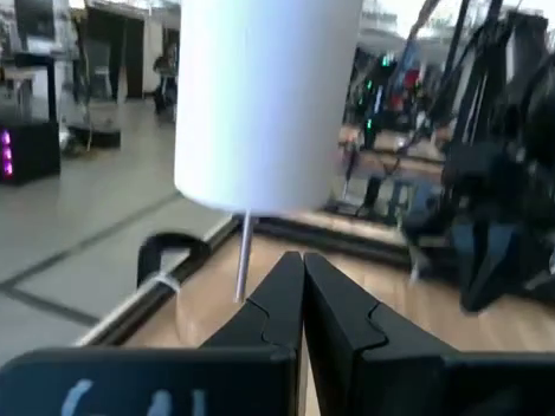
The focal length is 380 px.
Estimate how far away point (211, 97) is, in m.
0.313
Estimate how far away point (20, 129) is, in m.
3.259
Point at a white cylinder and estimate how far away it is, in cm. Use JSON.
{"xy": [268, 39], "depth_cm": 29.2}
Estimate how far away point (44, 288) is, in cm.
197.1
